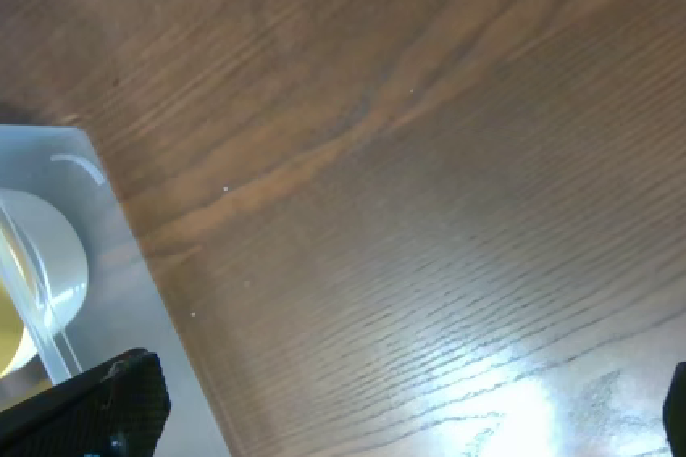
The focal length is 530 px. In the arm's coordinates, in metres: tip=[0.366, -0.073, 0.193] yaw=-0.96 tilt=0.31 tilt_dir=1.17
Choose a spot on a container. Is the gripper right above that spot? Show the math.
Container: pixel (23, 171)
Going straight down, the gripper lands at: (472, 211)
Offset right in the image ≈ -0.235 m
Offset up in the image ≈ 0.023 m
Image right, in the arm's axes = (cos(yaw), sin(yaw)) = (cos(-0.96), sin(-0.96)) = (0.574, -0.819)
Image up, in the arm's axes = (-sin(yaw), cos(yaw)) = (0.819, 0.574)
Move = offset right × image right + offset up × image up = -0.235 × (0.574, -0.819) + 0.023 × (0.819, 0.574) = (-0.116, 0.206) m
New position = tip + move = (0.366, -0.073) + (-0.116, 0.206) = (0.250, 0.133) m
Length of the move = √((-0.116)² + 0.206²) = 0.236 m
Lined up (within 0.02 m)? 0.236 ≥ 0.02, so no
